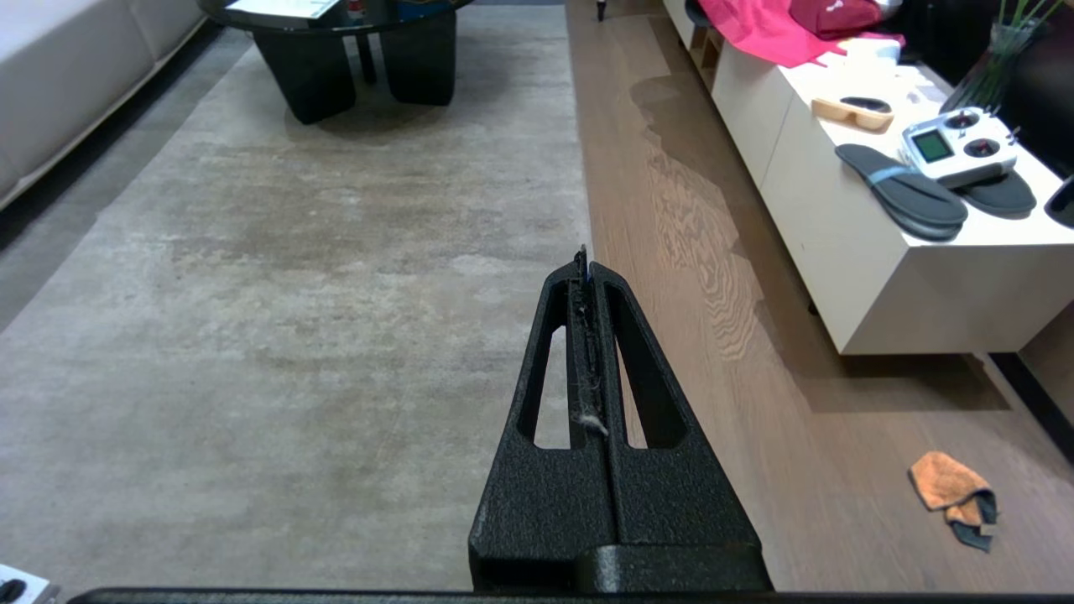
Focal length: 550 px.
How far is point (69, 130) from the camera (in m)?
1.610
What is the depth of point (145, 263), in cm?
142.8
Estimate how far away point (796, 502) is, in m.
1.009
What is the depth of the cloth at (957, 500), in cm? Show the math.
Physical span ~ 9.3 cm
Edge pixels: (944, 514), (981, 477)
Span in the image = sqrt((981 - 944)**2 + (514 - 477)**2) = 52 px
Distance from the camera = focal length * physical span / span in the image = 550 * 9.3 / 52 = 98.4 cm
